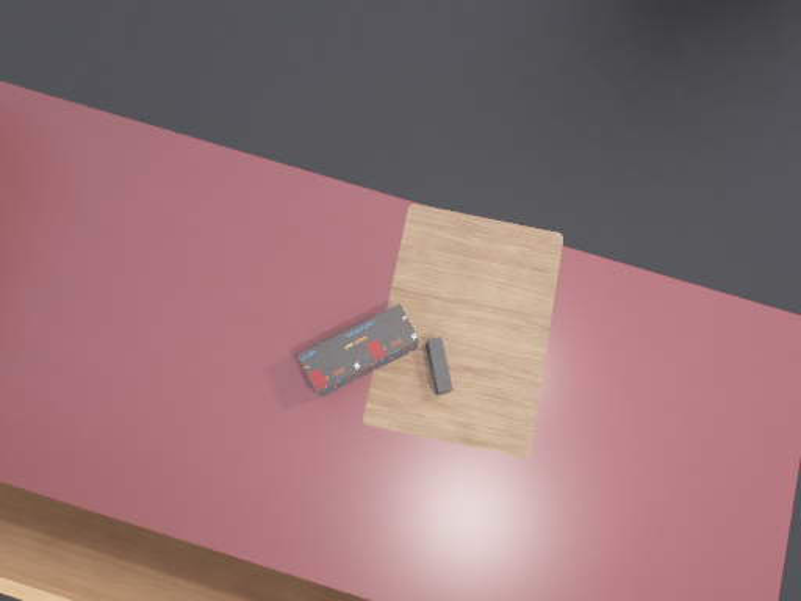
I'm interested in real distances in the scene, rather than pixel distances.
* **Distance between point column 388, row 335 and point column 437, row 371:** 110 millimeters
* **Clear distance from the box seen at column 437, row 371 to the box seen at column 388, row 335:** 18 millimeters
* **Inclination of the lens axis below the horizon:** 77°
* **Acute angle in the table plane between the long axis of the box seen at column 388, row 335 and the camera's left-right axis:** 27°
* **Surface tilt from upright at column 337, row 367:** 90°
